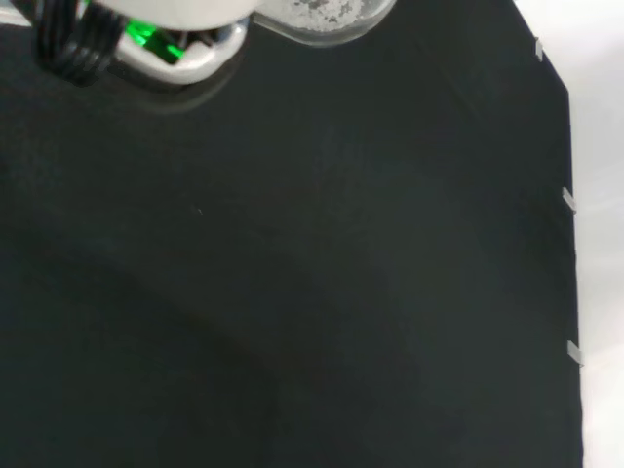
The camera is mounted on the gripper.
Prompt: Range to the spot at pixel [607, 427]?
Options: 4.07 m | 2.28 m | 0.72 m | 1.28 m
Response: 0.72 m

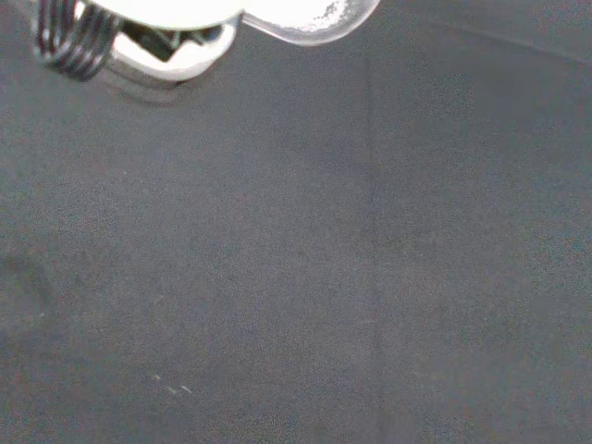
Prompt: Range to the spot at pixel [326, 178]?
Options: 0.38 m | 0.10 m | 0.73 m | 0.19 m
Response: 0.38 m

